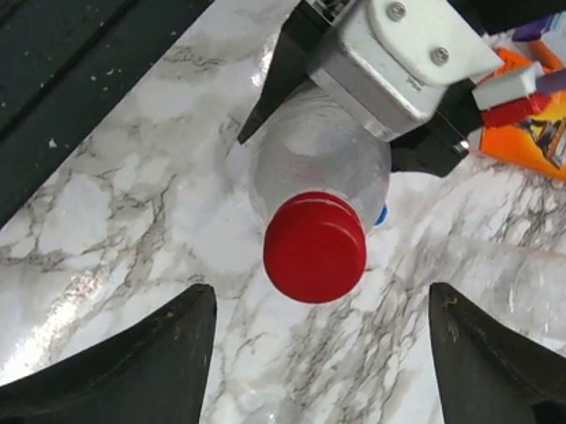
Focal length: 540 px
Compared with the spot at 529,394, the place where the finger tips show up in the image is higher.
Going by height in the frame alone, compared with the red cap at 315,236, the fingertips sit lower.
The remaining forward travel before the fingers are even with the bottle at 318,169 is 64 mm.
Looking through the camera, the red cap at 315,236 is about 159 mm away.
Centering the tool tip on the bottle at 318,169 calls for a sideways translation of 2 mm left.
